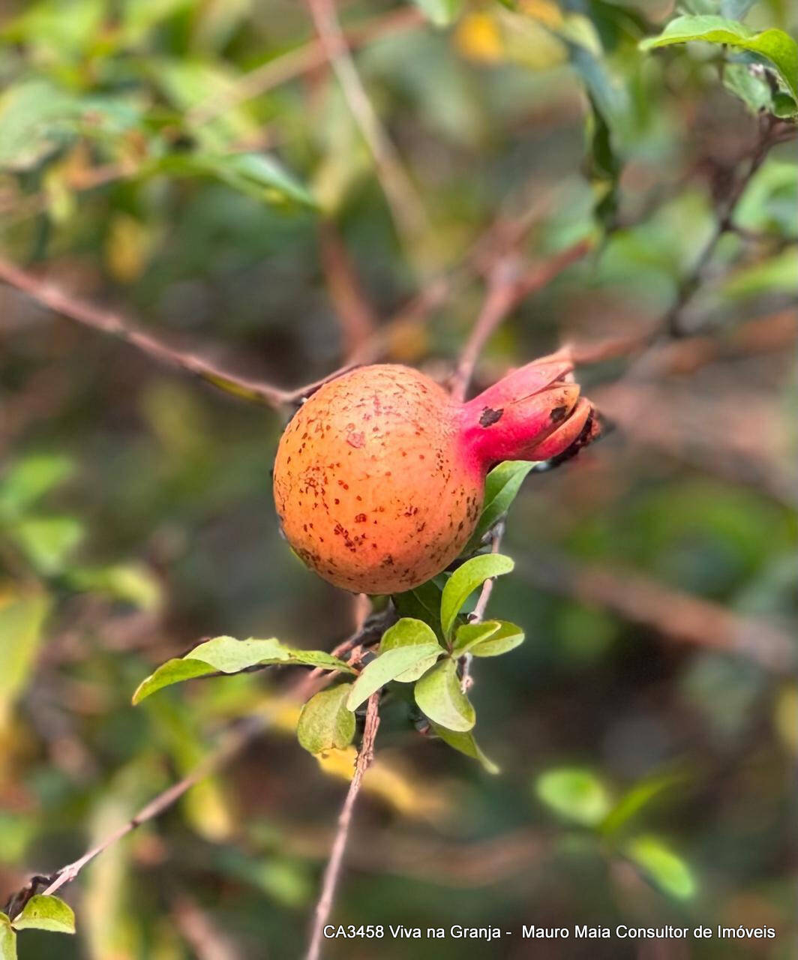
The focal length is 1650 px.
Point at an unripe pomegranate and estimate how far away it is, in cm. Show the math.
Location: (412, 466)
Endpoints: (283, 527), (576, 386)
Span in pixels = sqrt((576 - 283)^2 + (527 - 386)^2) = 325 px
Physical span: about 7.0 cm
Depth = focal length * physical span / span in pixels = 1650 * 7.0 / 325 = 35.5 cm
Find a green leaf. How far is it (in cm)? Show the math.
Location: (232, 661)
Endpoints: (142, 681), (346, 664)
Span in pixels = sqrt((346 - 142)^2 + (681 - 664)^2) = 205 px
Physical span: about 4.4 cm
Depth = focal length * physical span / span in pixels = 1650 * 4.4 / 205 = 35.4 cm
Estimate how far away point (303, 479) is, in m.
0.353
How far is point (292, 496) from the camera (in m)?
0.356
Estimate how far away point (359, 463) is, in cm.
34.7
